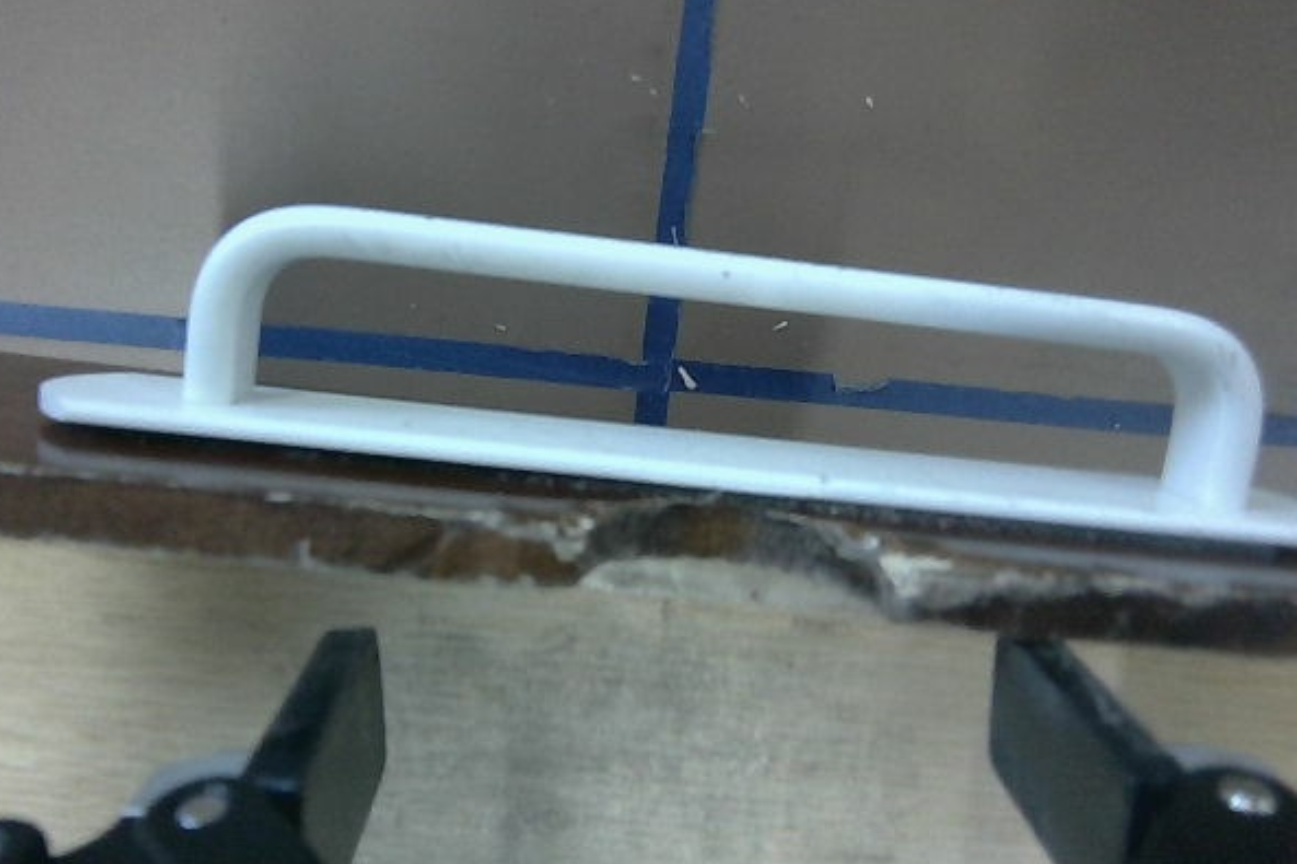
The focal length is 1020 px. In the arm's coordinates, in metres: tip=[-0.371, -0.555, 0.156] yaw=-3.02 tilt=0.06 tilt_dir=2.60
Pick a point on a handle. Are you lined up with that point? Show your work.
Handle: at (1212, 451)
Spot straight below the gripper: (639, 394)
Offset right in the picture ≈ 0.085 m
Offset up in the picture ≈ 0.026 m, ignoring height (the point only appears below the landing spot because of the viewpoint)
Picture right, in the arm's axes = (cos(yaw), sin(yaw)) = (cos(-3.02), sin(-3.02)) = (-0.993, -0.121)
Picture up, in the arm's axes = (-sin(yaw), cos(yaw)) = (0.121, -0.993)
Move = offset right × picture right + offset up × picture up = 0.085 × (-0.993, -0.121) + 0.026 × (0.121, -0.993) = (-0.081, -0.036) m
Target = tip + move = (-0.371, -0.555) + (-0.081, -0.036) = (-0.452, -0.591) m
Length of the move = √((-0.081)² + (-0.036)²) = 0.089 m
Lined up (within 0.02 m)? 0.089 ≥ 0.02, so no
